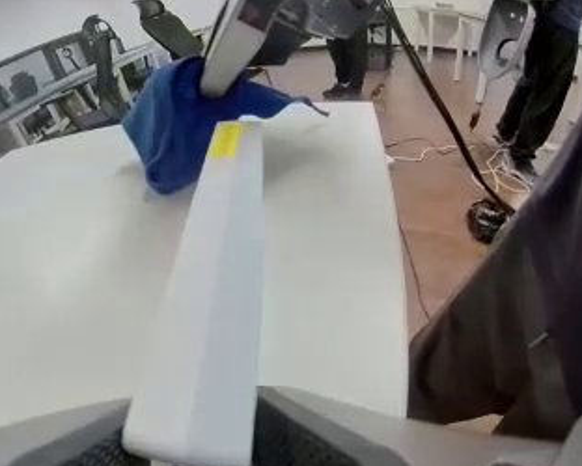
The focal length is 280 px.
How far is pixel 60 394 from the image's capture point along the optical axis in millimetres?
98

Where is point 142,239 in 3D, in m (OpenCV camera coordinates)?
(-0.108, 0.004, 0.188)

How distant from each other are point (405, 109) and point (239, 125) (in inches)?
102.23

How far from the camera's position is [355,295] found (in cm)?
14.8

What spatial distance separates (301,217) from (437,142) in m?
2.06

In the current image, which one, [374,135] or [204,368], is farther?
[374,135]

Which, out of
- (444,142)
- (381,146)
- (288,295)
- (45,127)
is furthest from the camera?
(45,127)

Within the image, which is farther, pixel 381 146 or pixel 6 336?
pixel 381 146

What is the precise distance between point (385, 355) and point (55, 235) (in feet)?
0.89

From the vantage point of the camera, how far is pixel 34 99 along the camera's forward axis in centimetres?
158.4

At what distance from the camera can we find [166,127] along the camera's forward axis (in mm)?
212

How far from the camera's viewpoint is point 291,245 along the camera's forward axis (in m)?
0.18

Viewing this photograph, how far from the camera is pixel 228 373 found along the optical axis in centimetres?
8.2

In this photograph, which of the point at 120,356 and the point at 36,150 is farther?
the point at 36,150

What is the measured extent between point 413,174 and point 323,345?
1689mm

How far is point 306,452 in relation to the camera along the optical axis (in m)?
0.07

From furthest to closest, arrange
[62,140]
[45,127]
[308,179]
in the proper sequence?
[45,127] > [62,140] > [308,179]

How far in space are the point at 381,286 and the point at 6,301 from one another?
264mm

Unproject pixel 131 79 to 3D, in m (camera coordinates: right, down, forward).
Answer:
(-1.771, -1.914, 2.781)

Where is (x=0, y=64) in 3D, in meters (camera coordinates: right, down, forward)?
(-3.405, -2.329, 2.034)

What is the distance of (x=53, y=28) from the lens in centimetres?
258.1

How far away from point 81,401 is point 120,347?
0.117ft

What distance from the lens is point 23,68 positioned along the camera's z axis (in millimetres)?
2333
